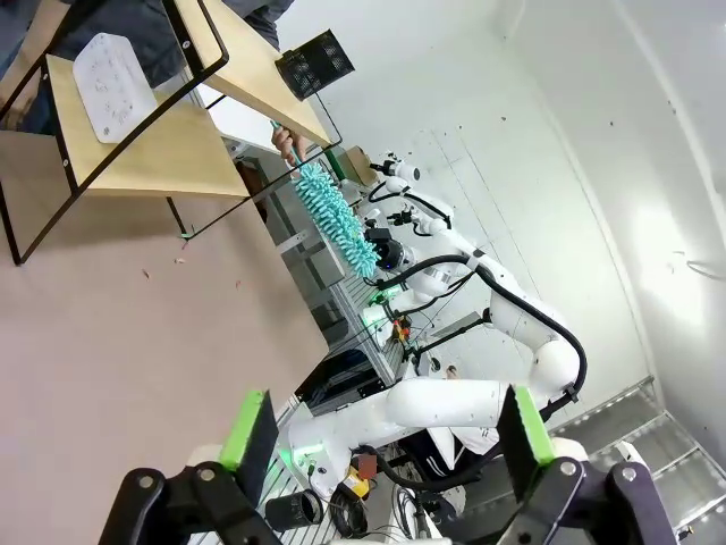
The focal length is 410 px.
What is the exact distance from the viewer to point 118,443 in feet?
1.363

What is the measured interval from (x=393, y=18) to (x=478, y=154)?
1426 mm

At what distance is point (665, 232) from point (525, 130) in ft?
5.220

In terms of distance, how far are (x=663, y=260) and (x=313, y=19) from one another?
296.5cm

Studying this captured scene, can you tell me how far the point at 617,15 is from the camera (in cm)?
159.2

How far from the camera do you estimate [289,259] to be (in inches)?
145.44

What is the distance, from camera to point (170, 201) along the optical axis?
75.2 cm

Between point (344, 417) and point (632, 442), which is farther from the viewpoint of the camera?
point (632, 442)

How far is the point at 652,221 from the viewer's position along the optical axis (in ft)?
7.892

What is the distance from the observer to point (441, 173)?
140.07 inches

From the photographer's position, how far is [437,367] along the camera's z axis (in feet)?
9.785

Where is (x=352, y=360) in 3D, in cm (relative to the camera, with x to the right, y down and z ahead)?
(-7.4, 53.9, 267.6)

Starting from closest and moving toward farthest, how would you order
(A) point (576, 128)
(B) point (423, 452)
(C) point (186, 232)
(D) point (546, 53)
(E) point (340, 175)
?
(C) point (186, 232) → (E) point (340, 175) → (B) point (423, 452) → (D) point (546, 53) → (A) point (576, 128)

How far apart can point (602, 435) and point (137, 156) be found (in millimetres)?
4135

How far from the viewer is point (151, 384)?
518 millimetres

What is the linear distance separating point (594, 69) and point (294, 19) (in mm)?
1968

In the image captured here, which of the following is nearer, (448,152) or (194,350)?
(194,350)

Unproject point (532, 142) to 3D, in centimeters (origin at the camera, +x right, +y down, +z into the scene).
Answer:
(151.6, -121.9, 334.6)

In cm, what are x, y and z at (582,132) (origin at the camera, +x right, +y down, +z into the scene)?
(175.9, -117.5, 284.3)

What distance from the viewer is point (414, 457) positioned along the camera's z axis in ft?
8.205

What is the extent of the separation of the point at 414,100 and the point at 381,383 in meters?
2.603

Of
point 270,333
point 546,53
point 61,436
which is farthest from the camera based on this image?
point 546,53

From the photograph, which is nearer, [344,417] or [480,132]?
[344,417]
